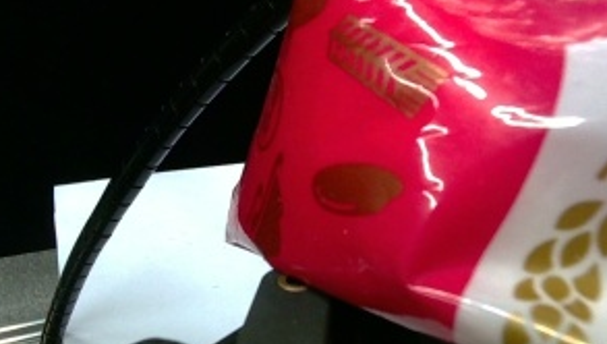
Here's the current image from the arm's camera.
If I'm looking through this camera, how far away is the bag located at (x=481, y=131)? The camera is 61 mm from the bag located at (x=481, y=131).
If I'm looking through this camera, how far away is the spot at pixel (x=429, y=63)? The camera is 65 mm from the spot at pixel (x=429, y=63).
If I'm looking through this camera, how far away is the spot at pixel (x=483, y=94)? The camera is 62 mm from the spot at pixel (x=483, y=94).
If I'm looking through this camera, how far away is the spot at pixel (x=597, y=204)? The camera is 56 mm from the spot at pixel (x=597, y=204).
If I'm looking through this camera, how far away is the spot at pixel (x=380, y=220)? The camera is 66 mm from the spot at pixel (x=380, y=220).
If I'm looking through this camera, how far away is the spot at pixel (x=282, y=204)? The camera is 77 mm from the spot at pixel (x=282, y=204).
